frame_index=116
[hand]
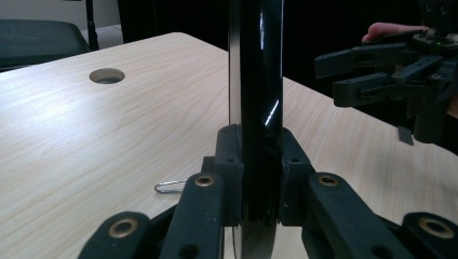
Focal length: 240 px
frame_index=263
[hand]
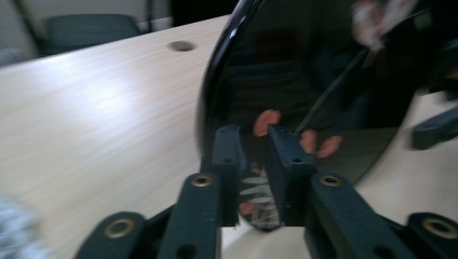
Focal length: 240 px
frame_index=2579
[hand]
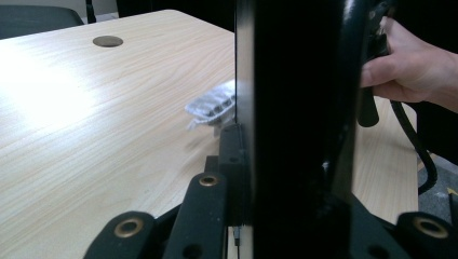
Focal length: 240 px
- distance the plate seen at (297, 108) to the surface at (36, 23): 48.0 inches
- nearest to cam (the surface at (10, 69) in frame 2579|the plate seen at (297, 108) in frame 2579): The plate seen at (297, 108) in frame 2579
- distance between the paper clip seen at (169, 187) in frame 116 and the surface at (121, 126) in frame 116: 4.2 inches
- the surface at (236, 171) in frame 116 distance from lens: 3.0 inches
